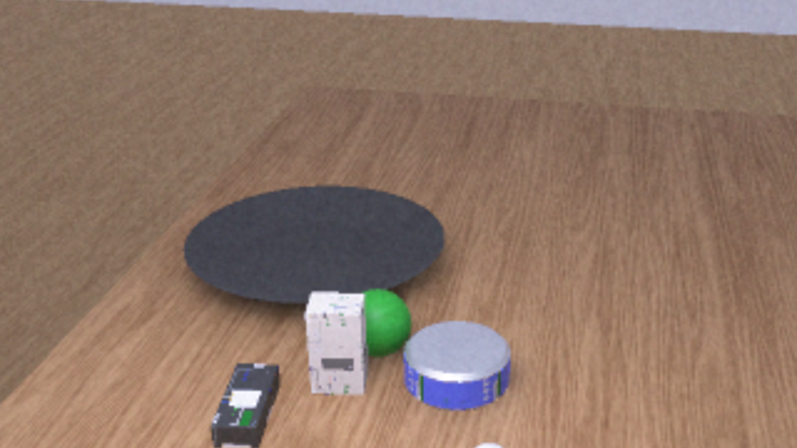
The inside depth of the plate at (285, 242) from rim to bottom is 0.9 inches.
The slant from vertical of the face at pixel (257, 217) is 62°.
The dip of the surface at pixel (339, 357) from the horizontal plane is 90°.
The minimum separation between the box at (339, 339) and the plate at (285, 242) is 2.5 inches.
